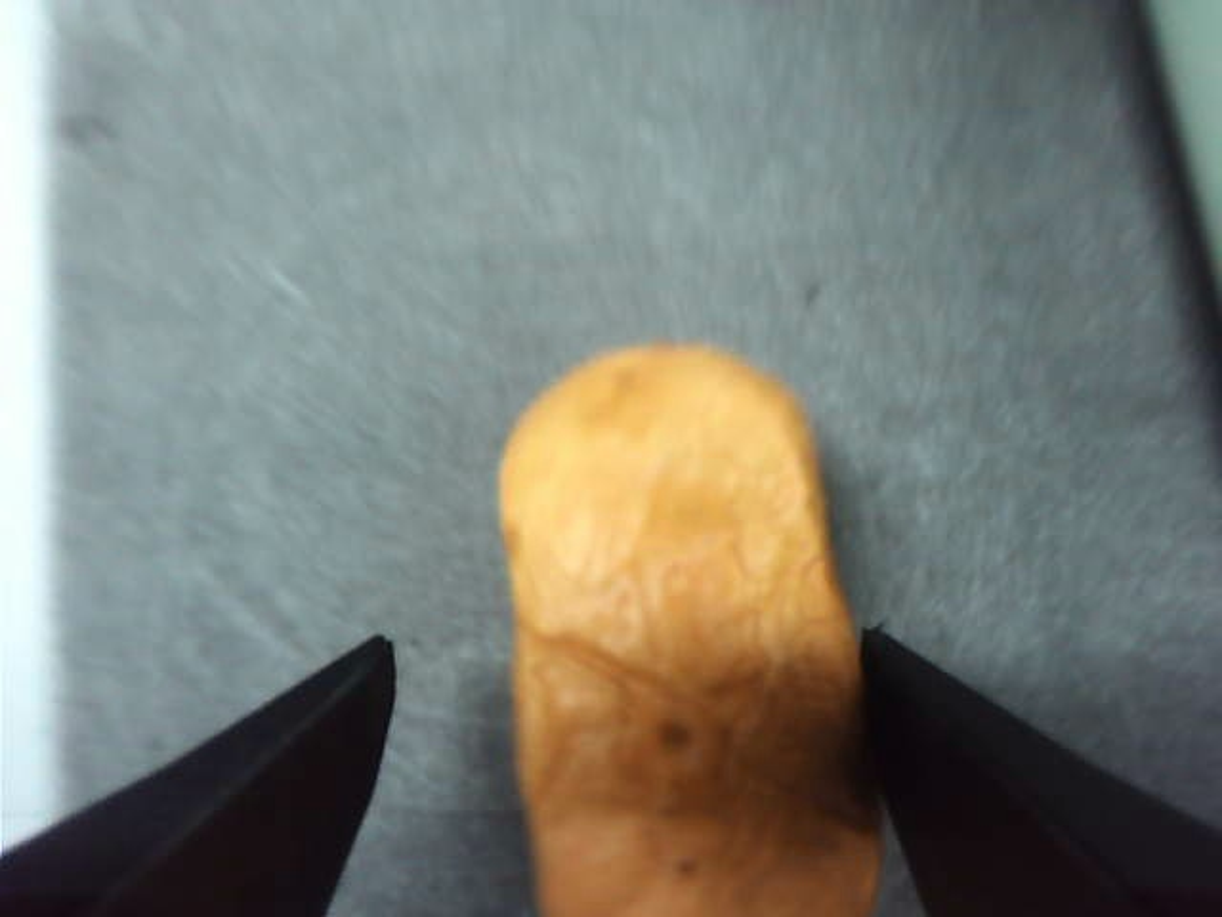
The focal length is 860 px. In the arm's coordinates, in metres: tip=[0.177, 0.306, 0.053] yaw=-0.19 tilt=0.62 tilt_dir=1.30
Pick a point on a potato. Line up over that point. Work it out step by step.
Potato: pixel (678, 652)
Spot straight below the gripper: (633, 662)
Offset right in the picture: about 0.003 m
Offset up in the picture: about 0.001 m
Picture right, in the arm's axes = (cos(yaw), sin(yaw)) = (cos(-0.19), sin(-0.19)) = (0.982, -0.189)
Picture up, in the arm's axes = (-sin(yaw), cos(yaw)) = (0.189, 0.982)
Move = offset right * picture right + offset up * picture up = 0.003 * (0.982, -0.189) + 0.001 * (0.189, 0.982) = (0.003, 0.000) m
New position = tip + move = (0.177, 0.306) + (0.003, 0.000) = (0.180, 0.306) m
Distance to move = sqrt(0.003^2 + 0.000^2) = 0.003 m
Lined up to begin with (within 0.02 m)? 0.003 < 0.02, so yes
